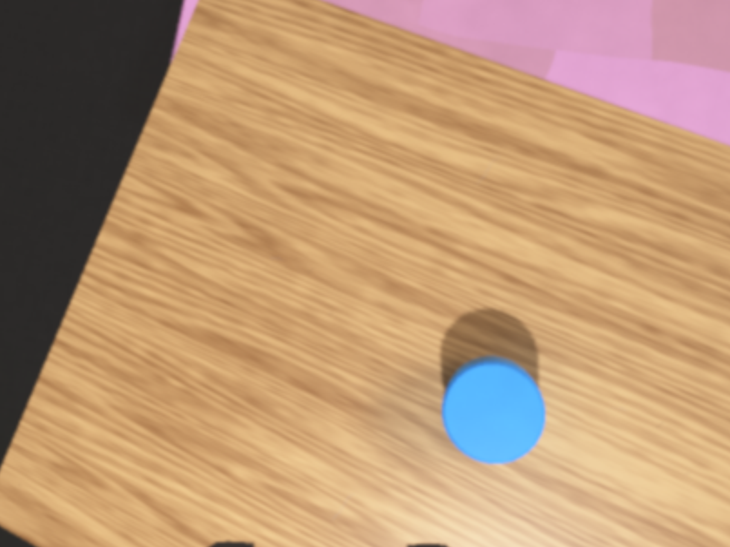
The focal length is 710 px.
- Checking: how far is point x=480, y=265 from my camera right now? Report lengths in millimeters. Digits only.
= 322
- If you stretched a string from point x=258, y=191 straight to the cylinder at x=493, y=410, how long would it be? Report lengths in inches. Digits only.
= 5.8
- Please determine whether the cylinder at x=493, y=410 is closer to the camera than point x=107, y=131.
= yes
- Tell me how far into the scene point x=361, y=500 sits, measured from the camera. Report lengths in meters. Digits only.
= 0.326
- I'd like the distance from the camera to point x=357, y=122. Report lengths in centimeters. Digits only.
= 33.3
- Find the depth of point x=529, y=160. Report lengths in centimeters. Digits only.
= 32.0
